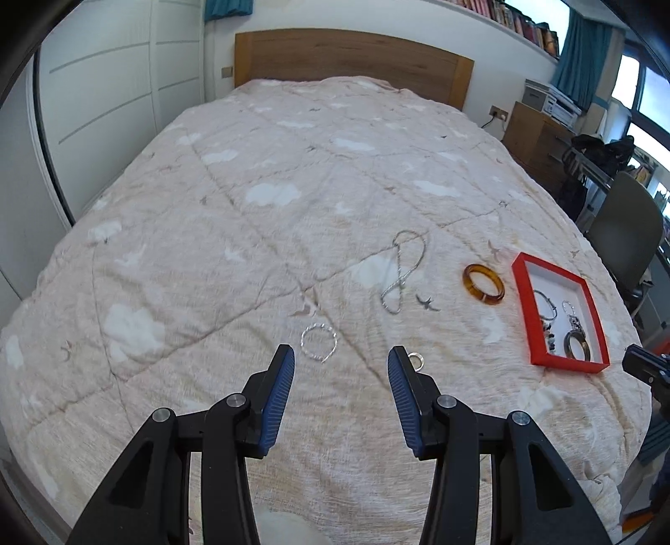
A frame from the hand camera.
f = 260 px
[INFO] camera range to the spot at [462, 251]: 40.2 centimetres
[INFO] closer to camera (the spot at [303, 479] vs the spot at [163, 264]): the spot at [303, 479]
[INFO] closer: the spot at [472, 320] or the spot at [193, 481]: the spot at [193, 481]
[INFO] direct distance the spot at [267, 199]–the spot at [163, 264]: 21.5 centimetres
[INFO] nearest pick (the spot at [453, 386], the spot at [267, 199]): the spot at [453, 386]
